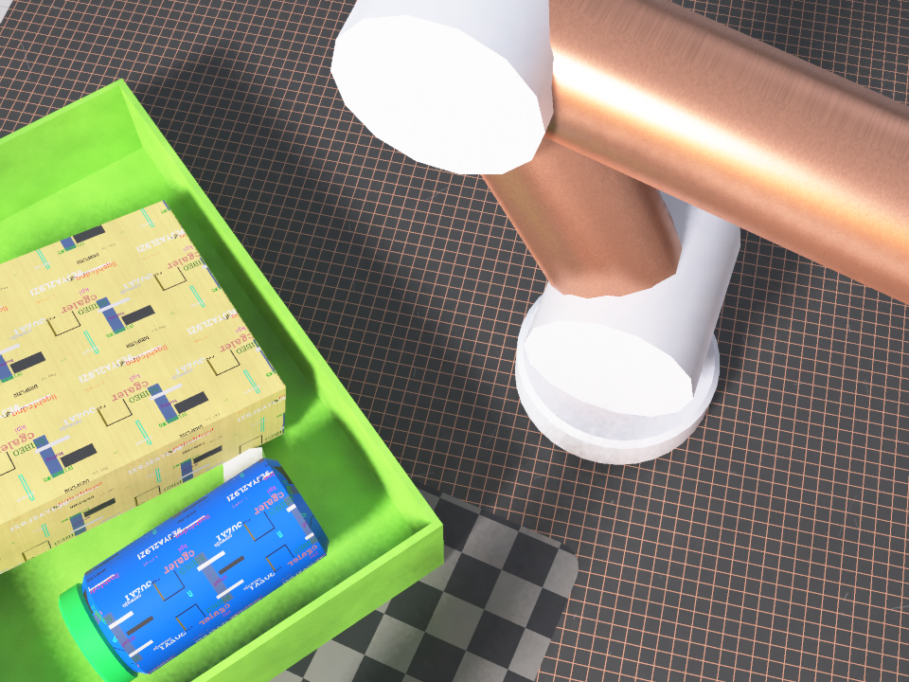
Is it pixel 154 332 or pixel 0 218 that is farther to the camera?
pixel 0 218

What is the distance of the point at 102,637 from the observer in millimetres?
665

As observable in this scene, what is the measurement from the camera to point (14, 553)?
0.69m

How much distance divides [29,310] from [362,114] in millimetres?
292

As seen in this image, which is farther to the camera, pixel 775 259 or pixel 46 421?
pixel 775 259

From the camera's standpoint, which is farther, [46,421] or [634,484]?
[634,484]

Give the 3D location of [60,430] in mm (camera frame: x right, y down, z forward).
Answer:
(-230, 52, 694)

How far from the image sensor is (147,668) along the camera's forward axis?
680mm

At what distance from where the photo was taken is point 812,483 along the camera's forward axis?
778mm

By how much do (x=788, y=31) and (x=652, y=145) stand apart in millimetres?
503

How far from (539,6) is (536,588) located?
1.250ft

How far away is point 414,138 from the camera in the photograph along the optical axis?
0.56 meters

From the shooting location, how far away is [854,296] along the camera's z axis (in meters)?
0.84

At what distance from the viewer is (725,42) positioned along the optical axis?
51.2 centimetres

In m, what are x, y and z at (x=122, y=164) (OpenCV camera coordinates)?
(-0.249, -0.133, 0.893)

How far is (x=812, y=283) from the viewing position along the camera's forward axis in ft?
2.78

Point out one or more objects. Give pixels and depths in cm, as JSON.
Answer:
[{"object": "jar", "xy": [192, 573], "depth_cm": 67.4}]

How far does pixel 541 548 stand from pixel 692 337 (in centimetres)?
18.0
